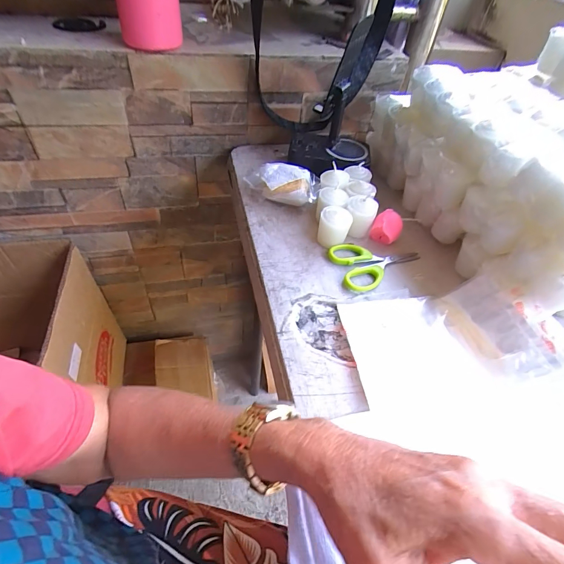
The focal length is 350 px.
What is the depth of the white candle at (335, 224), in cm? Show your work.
Edges: (329, 205), (329, 247)
Actual span: about 5.1 cm
Span in the image = 247 - 205 = 42 px
Depth = focal length * actual span / span in the image = 350 * 5.1 / 42 = 42.5 cm
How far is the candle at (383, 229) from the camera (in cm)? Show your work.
Edges: (395, 211), (379, 243)
Actual span: about 4.5 cm
Span in the image = sqrt((395 - 379)^2 + (243 - 211)^2) = 36 px
Depth = focal length * actual span / span in the image = 350 * 4.5 / 36 = 43.8 cm
